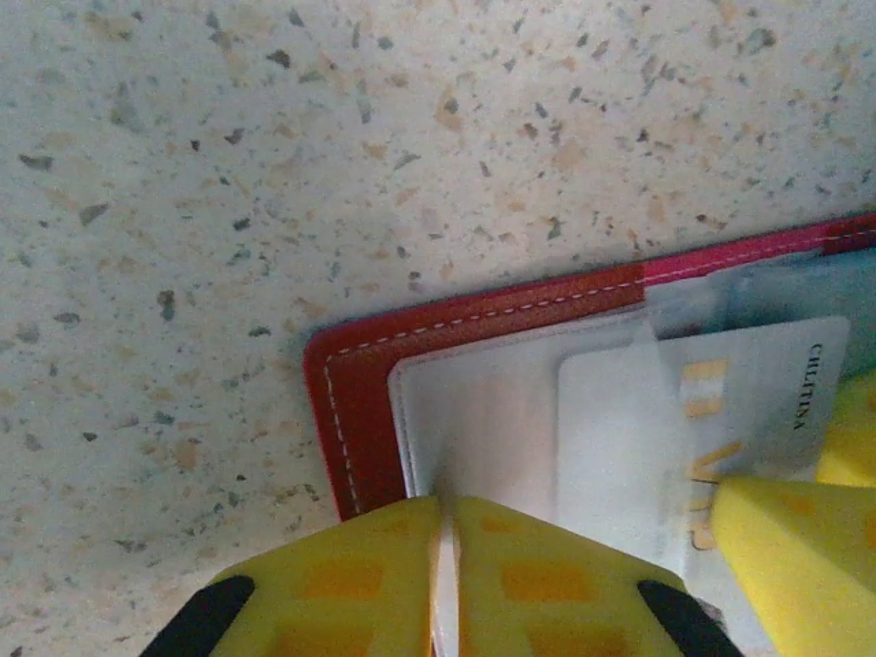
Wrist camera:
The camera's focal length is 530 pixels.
Question: distance from fingertips to the red cover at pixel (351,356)?
Answer: 0.035 metres.

